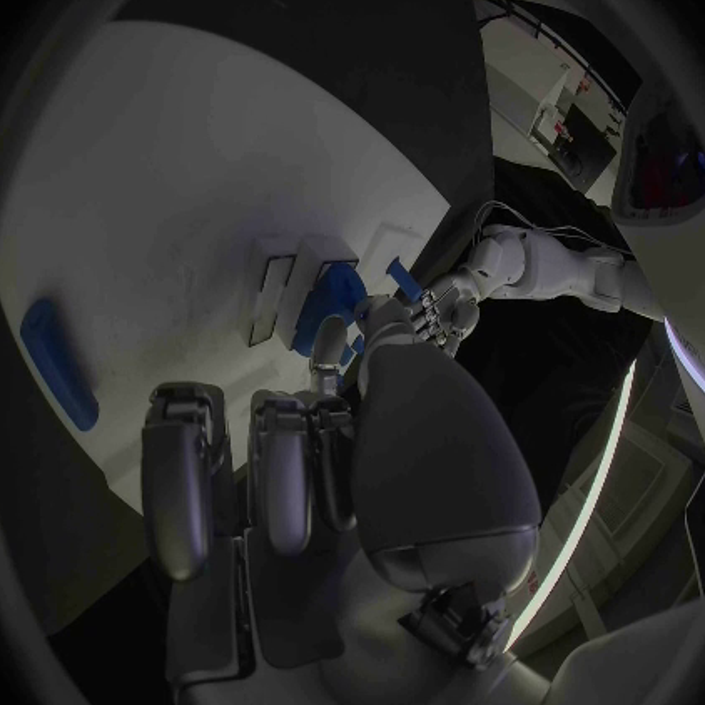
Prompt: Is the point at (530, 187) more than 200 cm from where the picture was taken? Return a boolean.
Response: False

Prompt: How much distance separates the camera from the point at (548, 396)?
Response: Roughly 78.0 cm.

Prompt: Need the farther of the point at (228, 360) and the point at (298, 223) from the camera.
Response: The point at (228, 360).

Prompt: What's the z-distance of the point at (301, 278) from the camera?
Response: Roughly 14.8 cm.

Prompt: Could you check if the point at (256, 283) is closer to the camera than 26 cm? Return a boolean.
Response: True

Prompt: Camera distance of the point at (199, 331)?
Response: Roughly 11.9 cm.

